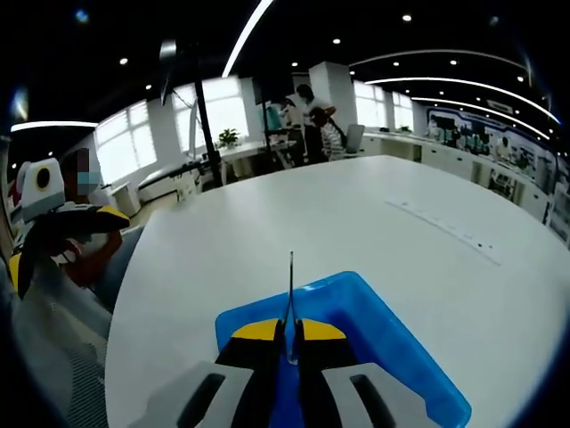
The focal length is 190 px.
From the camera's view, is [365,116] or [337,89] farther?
[365,116]

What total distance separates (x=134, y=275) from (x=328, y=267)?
13.03 inches

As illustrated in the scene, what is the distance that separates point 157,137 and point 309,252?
431.1 centimetres

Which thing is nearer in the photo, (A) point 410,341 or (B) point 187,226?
(A) point 410,341

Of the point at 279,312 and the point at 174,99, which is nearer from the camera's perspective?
the point at 279,312

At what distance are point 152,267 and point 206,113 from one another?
0.685 meters

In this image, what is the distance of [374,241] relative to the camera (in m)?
0.272

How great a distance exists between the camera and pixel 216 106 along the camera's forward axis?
320.1 centimetres

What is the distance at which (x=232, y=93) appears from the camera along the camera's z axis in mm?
3202

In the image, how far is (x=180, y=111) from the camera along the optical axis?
291.4cm

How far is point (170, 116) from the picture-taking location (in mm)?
2856

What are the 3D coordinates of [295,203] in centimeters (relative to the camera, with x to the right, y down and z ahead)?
(1.8, -5.9, 42.7)

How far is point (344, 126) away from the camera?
3.340 metres

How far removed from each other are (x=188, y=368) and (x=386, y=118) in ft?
21.007

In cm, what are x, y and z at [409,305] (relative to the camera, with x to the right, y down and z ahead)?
(13.4, 8.3, 16.3)

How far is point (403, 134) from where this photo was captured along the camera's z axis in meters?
3.627

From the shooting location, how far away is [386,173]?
1.944 ft

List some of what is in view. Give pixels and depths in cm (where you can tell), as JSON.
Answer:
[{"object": "tweezers", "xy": [291, 285]}, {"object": "container", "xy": [374, 331], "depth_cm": 12.4}]
